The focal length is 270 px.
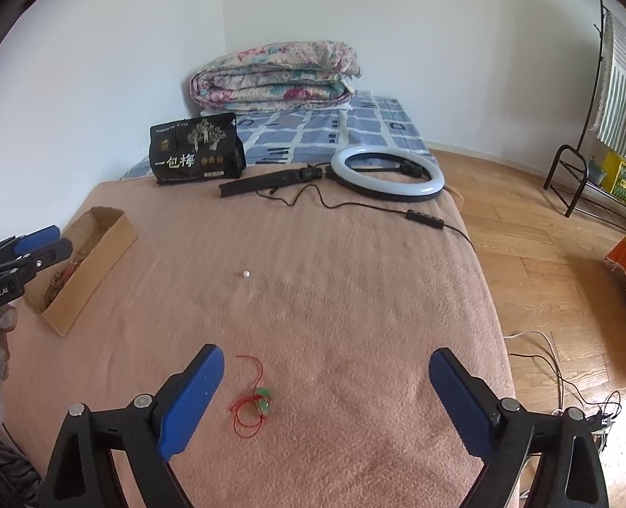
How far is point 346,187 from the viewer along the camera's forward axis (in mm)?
520

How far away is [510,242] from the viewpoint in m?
0.880

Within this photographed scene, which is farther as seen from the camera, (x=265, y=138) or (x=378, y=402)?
(x=265, y=138)

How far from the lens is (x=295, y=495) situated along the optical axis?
168 millimetres

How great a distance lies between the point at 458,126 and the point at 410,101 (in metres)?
0.350

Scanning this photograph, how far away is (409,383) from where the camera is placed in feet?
0.810

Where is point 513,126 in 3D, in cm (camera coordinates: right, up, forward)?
(129.9, 87.5, 123.9)

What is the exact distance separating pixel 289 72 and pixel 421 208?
0.877 m

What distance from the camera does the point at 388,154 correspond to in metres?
0.633

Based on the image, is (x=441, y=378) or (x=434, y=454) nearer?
(x=441, y=378)

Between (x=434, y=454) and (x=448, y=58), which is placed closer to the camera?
(x=434, y=454)

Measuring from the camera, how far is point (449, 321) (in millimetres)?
294

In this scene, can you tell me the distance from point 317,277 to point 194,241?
0.749ft

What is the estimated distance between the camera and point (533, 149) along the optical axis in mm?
1284

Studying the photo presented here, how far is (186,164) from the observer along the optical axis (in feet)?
1.802

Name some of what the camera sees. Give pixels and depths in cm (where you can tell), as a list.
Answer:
- small white bead (246, 274): 36.0 cm
- green pendant (265, 405): 23.5 cm
- cardboard box (93, 265)

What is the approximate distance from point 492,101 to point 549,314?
1332 mm

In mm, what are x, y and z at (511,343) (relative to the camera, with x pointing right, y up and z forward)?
(573, -250, 581)
